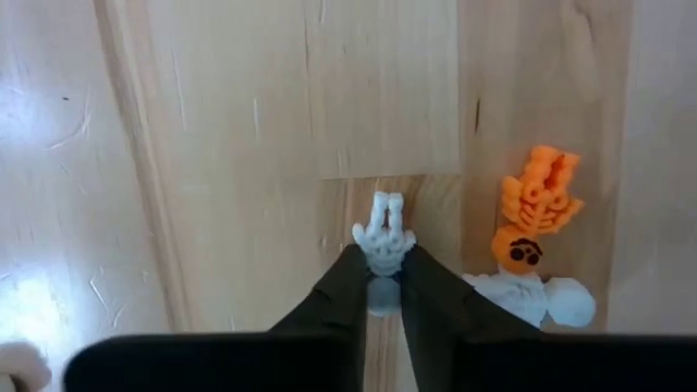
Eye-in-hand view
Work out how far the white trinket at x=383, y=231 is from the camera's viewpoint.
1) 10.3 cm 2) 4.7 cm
1
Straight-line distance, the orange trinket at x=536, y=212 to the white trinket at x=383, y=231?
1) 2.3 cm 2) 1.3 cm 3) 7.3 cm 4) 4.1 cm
4
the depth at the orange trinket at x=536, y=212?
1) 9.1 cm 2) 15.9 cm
1
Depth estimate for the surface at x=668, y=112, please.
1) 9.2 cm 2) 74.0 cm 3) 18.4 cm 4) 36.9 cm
1
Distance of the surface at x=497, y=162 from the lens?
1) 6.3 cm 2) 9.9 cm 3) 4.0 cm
2
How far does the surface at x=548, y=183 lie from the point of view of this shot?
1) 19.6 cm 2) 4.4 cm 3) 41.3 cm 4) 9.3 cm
4
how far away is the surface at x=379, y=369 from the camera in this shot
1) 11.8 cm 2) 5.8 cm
1
